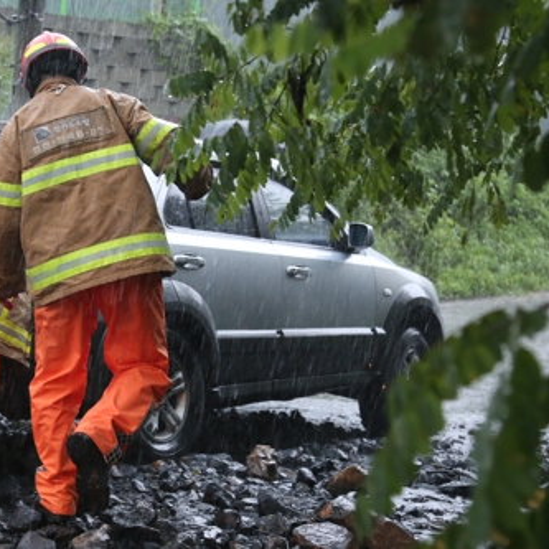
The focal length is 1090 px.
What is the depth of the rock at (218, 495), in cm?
471.9
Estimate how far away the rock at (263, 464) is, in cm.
542.2
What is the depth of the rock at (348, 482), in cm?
501.6
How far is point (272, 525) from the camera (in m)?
4.25
